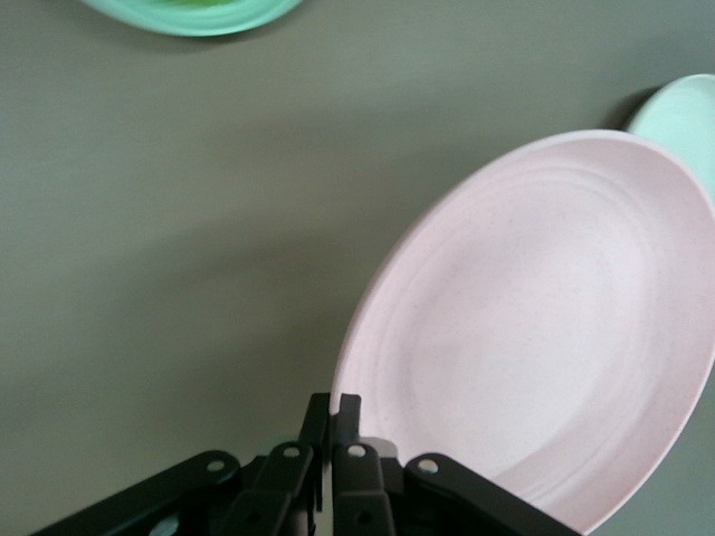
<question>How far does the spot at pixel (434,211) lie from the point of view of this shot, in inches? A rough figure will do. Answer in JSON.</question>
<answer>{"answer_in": 6}</answer>
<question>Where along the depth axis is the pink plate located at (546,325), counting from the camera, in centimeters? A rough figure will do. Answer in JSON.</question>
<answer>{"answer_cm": 19}</answer>
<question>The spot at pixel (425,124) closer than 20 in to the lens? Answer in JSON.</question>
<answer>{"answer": true}</answer>
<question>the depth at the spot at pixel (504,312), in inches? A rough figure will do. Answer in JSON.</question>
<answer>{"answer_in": 7}</answer>
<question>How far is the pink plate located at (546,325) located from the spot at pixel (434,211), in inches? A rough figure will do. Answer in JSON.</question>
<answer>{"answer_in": 3}</answer>
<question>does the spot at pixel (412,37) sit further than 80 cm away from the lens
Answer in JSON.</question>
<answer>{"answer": false}</answer>
